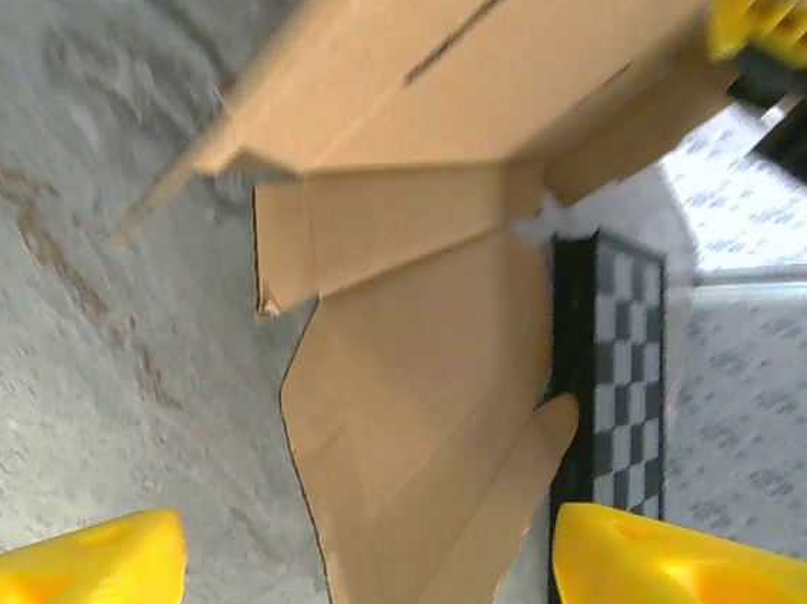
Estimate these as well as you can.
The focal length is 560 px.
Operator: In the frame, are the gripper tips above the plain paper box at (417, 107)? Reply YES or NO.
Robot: NO
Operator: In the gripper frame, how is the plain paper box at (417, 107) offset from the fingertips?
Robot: right: 2.1 centimeters, up: 5.3 centimeters and forward: 17.5 centimeters
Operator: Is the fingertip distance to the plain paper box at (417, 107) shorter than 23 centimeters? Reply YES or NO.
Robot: YES
